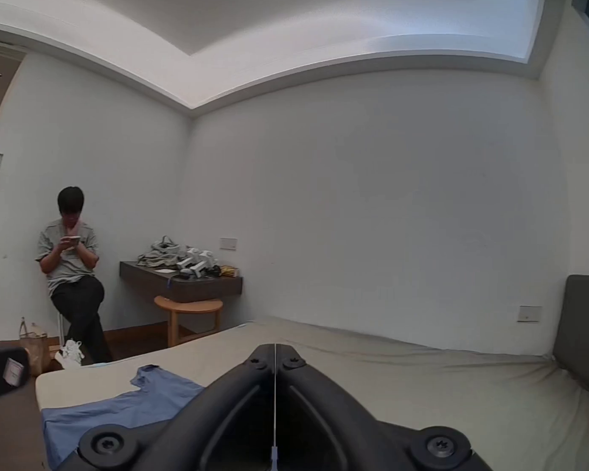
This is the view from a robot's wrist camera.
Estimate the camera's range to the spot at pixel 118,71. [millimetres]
1370 mm.
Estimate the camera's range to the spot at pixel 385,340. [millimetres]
1268 mm.
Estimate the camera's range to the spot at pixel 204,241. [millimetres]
2036 mm.
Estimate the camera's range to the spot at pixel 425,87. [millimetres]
1307 mm.
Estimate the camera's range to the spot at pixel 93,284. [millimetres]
1103 mm.
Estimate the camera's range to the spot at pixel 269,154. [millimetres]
1803 mm.
